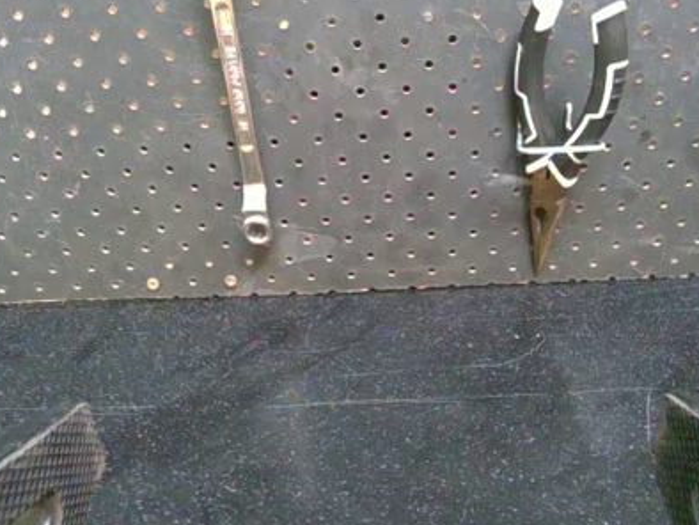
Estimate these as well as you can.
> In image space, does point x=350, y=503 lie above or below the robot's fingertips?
In the image, point x=350, y=503 is below the robot's fingertips.
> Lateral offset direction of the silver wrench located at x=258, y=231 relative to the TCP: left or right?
Should be left.
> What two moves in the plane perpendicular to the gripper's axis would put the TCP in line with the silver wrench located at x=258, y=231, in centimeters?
It's 7.9 centimeters to the left and 8.8 centimeters down in the gripper's frame.
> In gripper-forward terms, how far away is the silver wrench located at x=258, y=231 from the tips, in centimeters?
About 23.6 centimeters, forward only.
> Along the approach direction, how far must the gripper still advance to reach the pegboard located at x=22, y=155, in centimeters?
The pegboard located at x=22, y=155 is 24.0 centimeters ahead.
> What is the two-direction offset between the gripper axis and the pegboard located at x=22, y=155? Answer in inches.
In the gripper's own frame, pointing the fingers straight at the pegboard located at x=22, y=155 calls for a shift of 8.7 inches to the left and 1.7 inches down.
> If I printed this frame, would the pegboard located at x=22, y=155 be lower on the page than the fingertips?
No.
